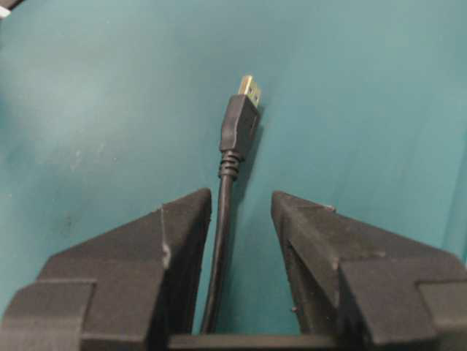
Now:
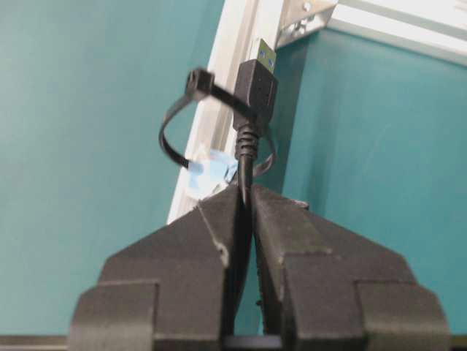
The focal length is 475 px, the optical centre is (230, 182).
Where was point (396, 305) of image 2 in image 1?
on the gripper
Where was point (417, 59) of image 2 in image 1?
out of view
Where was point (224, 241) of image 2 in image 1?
on the gripper
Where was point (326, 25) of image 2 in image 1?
out of view
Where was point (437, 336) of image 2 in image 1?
on the gripper
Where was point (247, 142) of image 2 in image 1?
moved
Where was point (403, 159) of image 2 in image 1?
out of view
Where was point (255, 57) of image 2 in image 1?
moved
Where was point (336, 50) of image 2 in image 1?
out of view
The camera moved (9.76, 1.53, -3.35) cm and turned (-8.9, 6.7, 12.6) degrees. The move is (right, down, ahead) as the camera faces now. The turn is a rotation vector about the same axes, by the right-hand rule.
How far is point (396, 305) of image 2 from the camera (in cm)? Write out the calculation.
Same point in image 1: it moves with the camera, so can't triangulate
Depth by eye ≈ 7.9 cm
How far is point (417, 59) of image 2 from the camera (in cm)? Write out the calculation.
Same point in image 1: out of view, so can't triangulate
Depth by eye ≈ 27.5 cm
